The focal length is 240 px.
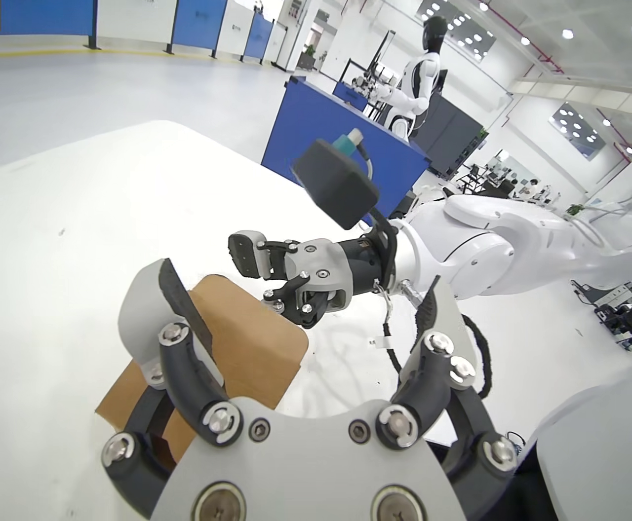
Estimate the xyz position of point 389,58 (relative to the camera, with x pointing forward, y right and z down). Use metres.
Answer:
(6.041, 2.207, -5.593)

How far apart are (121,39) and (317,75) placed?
530.4 centimetres

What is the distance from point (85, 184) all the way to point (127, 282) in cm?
18.7

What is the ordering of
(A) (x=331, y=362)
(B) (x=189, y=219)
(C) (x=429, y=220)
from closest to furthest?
(C) (x=429, y=220) < (A) (x=331, y=362) < (B) (x=189, y=219)

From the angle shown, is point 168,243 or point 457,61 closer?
point 168,243

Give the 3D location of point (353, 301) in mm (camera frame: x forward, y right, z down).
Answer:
(401, 78, 59)

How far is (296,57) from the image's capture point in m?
6.181

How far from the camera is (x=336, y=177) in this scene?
0.436 ft

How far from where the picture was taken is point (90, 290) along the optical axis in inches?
9.05

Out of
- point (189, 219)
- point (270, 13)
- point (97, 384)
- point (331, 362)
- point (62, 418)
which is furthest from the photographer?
point (270, 13)

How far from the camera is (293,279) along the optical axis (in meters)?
0.205

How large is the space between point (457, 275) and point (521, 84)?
27.623 feet

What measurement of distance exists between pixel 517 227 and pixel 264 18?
278.02 inches

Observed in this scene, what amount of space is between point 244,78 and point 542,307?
605.9cm

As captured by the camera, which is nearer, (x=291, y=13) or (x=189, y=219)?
(x=189, y=219)

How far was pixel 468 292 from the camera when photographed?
0.790 ft

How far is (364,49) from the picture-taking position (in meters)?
6.042

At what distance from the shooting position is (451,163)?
17.477ft

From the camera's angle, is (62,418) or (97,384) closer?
(62,418)

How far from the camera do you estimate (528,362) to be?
6.247ft

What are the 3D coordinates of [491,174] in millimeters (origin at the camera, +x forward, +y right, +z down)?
(5471, 4426, -2219)

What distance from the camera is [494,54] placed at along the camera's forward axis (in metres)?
5.272

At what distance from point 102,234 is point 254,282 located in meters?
0.195
